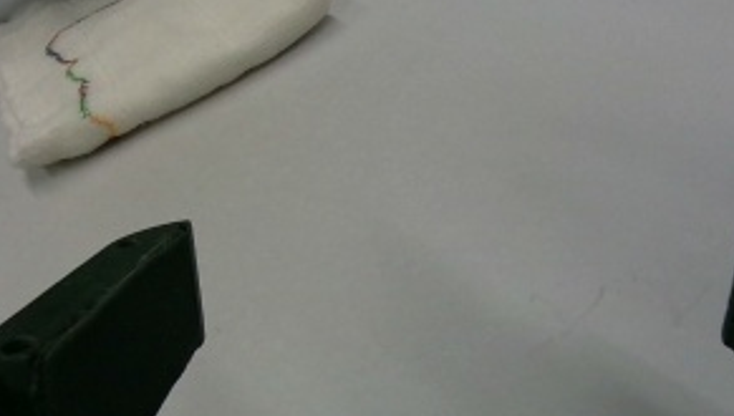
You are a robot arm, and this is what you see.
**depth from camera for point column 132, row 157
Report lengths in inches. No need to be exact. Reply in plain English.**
Relative to the camera, point column 132, row 157 sits at a depth of 9in.

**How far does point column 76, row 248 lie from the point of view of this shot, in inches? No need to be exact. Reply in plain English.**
From where the picture was taken, point column 76, row 248 is about 8in away.

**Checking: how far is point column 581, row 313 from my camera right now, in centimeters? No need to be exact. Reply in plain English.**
Looking through the camera, point column 581, row 313 is about 13cm away.

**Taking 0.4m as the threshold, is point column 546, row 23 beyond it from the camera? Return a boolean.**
False

